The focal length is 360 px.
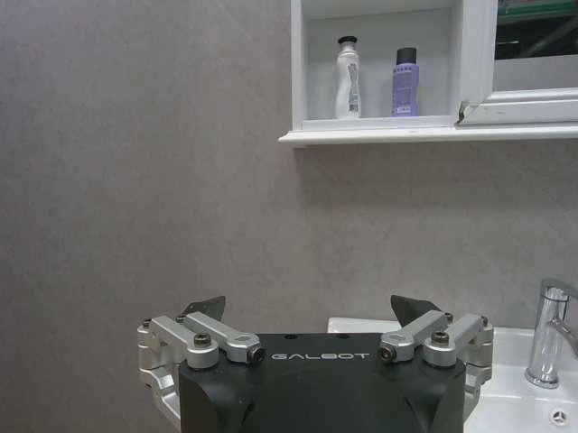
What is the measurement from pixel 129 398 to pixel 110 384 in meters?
0.06

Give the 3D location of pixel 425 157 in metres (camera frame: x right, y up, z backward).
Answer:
(0.256, 0.122, -0.673)

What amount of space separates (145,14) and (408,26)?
21.23 inches

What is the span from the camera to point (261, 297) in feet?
2.58

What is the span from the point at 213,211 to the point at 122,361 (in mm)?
461

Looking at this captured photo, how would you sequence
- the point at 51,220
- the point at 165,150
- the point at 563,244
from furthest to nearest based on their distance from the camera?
1. the point at 51,220
2. the point at 165,150
3. the point at 563,244

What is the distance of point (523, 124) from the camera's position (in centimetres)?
54.0

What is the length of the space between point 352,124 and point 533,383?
0.55 meters

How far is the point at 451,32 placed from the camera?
638 mm

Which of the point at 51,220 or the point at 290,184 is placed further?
the point at 51,220

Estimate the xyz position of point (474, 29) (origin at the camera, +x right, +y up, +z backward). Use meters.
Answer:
(0.277, 0.291, -0.531)

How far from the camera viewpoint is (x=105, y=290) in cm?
85.4

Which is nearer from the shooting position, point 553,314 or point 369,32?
point 553,314

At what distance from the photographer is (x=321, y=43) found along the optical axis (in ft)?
2.25

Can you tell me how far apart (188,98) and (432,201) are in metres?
0.55

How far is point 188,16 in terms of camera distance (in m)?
0.73

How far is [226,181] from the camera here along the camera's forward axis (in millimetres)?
761

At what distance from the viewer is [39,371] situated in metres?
0.93

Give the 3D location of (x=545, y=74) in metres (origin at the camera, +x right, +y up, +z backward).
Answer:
(0.398, 0.230, -0.549)

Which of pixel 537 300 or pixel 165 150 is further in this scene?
pixel 165 150

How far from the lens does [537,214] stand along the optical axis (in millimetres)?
648

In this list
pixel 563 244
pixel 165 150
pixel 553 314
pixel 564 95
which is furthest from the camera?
pixel 165 150

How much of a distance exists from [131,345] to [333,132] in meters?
0.71
